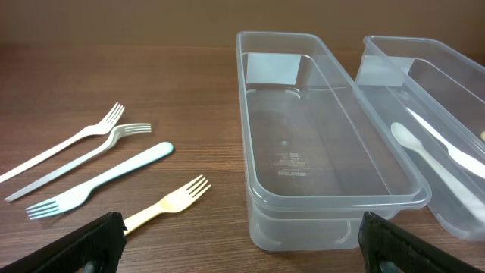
To reach the white fork at pixel (101,128), the container at pixel (332,171) would have to move horizontally in the image, toward the left.
Looking at the image, the container at pixel (332,171) is positioned relative to the white fork at pixel (101,128) in this vertical direction: down.
